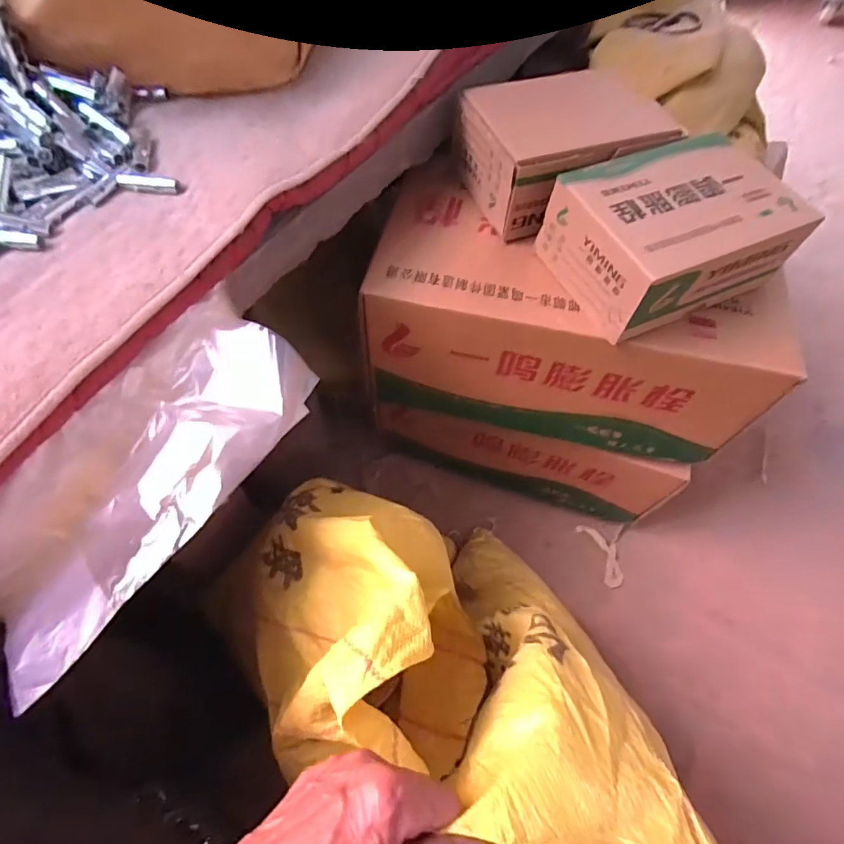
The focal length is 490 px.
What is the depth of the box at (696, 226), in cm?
42.9
